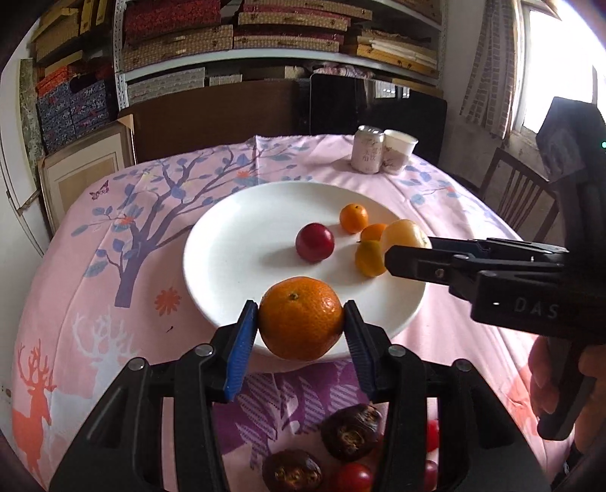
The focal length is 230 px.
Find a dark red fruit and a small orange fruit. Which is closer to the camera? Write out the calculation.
Dark red fruit: pixel (314, 243), depth ≈ 23.5 cm
Small orange fruit: pixel (299, 311), depth ≈ 10.7 cm
Comparison: 10.7 < 23.5
Answer: small orange fruit
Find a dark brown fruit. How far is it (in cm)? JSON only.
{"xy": [350, 433], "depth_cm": 12.0}
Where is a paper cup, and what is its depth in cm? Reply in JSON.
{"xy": [398, 145], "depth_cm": 41.1}
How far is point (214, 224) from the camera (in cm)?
26.1
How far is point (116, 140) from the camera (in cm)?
74.1
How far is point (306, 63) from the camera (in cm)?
97.2
